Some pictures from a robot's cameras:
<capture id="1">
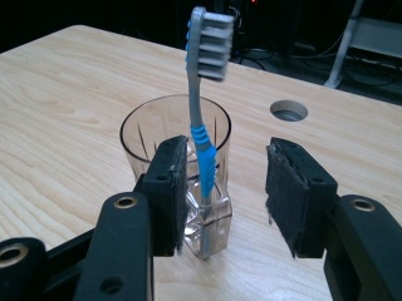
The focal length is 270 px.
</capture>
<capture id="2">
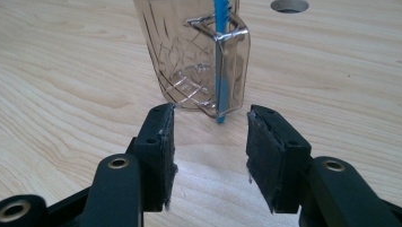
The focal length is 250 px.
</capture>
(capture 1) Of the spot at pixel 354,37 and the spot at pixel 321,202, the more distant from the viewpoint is the spot at pixel 354,37.
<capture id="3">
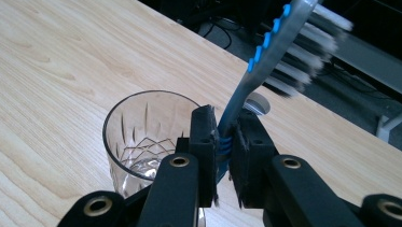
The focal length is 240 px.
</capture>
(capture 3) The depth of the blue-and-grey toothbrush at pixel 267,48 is 2.9 inches.
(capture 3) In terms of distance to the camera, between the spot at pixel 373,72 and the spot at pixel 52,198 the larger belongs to the spot at pixel 373,72.
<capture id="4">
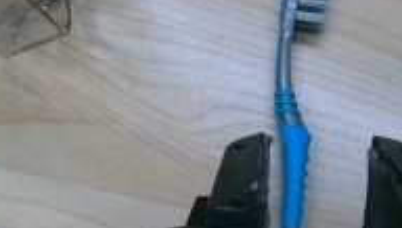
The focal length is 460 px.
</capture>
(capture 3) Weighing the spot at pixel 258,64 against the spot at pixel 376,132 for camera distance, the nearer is the spot at pixel 258,64.
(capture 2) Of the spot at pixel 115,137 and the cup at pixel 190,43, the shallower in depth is the cup at pixel 190,43.
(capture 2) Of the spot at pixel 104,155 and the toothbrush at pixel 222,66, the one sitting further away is the spot at pixel 104,155.
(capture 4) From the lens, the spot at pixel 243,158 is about 3.7 inches away.
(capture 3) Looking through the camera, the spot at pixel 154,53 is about 15.2 inches away.
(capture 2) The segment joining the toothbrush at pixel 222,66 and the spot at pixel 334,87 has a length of 5.1 inches.
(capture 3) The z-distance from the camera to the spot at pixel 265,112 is 13.8 inches.
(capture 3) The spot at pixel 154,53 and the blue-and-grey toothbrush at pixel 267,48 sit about 13.2 inches from each other.
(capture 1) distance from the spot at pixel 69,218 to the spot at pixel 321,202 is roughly 9.7 inches
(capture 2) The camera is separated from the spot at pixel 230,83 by 6.4 inches.
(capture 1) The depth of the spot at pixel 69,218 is 10.1 inches.
